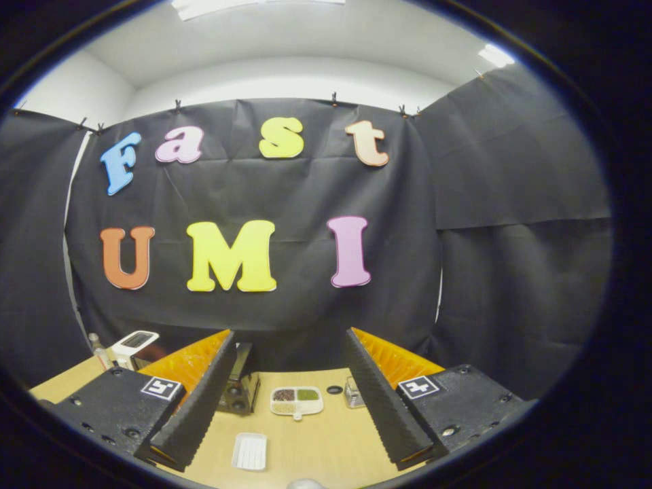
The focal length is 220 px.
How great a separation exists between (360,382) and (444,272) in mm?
917

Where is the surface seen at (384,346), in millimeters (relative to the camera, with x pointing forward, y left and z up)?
(116, -38, -70)

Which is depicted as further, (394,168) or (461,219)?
(394,168)

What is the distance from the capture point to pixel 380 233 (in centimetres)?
86.2

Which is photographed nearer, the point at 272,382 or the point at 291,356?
the point at 272,382

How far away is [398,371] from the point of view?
0.287 ft

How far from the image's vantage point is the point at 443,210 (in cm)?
87.3

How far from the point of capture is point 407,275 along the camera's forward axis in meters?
0.867

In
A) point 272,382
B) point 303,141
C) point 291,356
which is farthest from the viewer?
point 303,141

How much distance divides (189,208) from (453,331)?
4.099ft

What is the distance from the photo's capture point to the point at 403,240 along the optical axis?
0.888 meters

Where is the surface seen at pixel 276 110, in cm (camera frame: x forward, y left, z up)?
(84.5, 20.8, 74.8)

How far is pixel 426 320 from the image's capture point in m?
0.853

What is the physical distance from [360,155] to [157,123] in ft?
3.541

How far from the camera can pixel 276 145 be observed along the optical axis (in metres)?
0.836

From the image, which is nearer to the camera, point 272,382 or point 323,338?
point 272,382

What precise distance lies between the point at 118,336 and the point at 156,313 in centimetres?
30.1

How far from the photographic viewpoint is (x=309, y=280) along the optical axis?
0.807 metres

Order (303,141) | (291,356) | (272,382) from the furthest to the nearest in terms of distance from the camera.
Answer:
(303,141) > (291,356) > (272,382)

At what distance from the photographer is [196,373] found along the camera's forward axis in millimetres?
73

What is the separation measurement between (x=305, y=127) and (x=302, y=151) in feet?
0.548

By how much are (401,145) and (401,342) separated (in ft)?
3.434

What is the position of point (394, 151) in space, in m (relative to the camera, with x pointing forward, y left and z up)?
(0.924, -0.343, 0.502)
